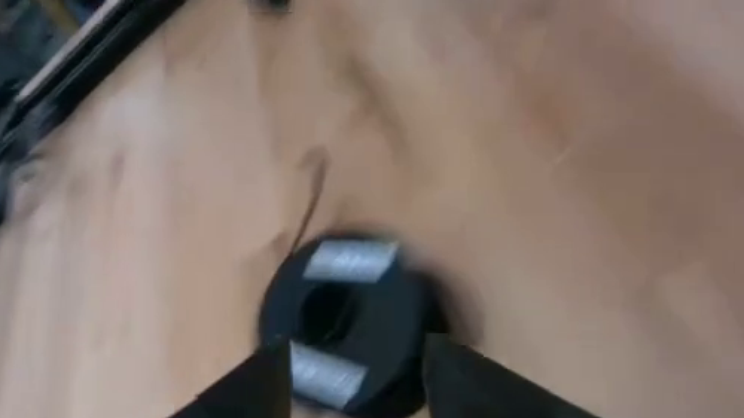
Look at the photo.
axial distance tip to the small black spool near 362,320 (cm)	4.7
